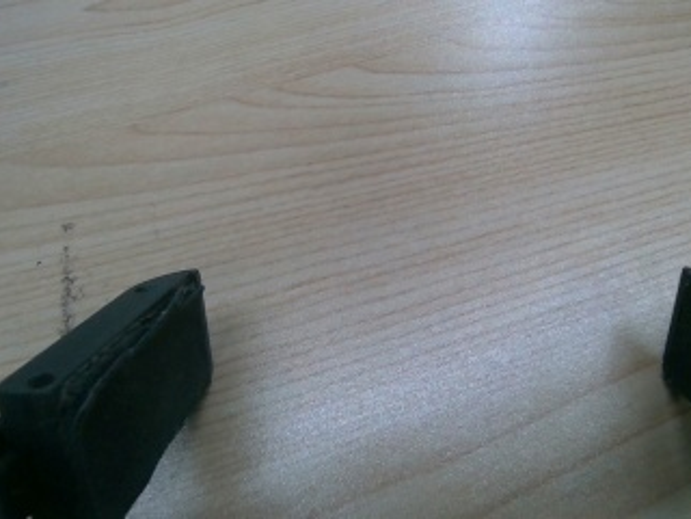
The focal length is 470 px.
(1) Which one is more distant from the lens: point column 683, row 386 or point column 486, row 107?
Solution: point column 486, row 107
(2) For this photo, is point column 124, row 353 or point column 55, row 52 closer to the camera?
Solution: point column 124, row 353
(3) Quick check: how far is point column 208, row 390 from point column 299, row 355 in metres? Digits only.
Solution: 0.020
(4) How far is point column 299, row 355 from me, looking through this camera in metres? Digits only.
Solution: 0.104
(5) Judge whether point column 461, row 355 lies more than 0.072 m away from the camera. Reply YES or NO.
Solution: YES
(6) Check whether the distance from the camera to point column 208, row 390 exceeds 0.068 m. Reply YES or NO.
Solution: YES
